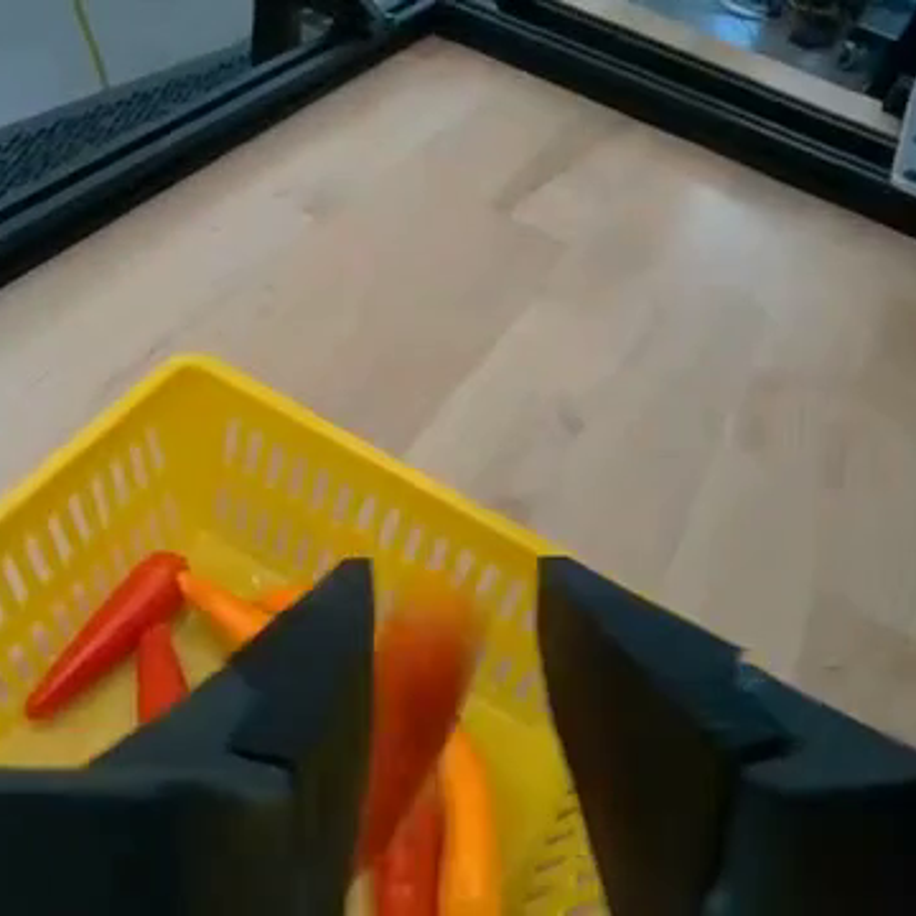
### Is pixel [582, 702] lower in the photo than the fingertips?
yes

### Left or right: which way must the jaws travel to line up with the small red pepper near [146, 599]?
left

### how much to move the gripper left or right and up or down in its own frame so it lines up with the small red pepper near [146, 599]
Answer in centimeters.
left: 7.1 cm, down: 4.9 cm

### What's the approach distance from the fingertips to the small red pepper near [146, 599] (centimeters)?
9.0 cm

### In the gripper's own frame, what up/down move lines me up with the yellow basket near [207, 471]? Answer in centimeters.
down: 2.3 cm

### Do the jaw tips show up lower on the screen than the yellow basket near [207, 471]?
yes

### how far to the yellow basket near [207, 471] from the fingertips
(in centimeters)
13.1 cm

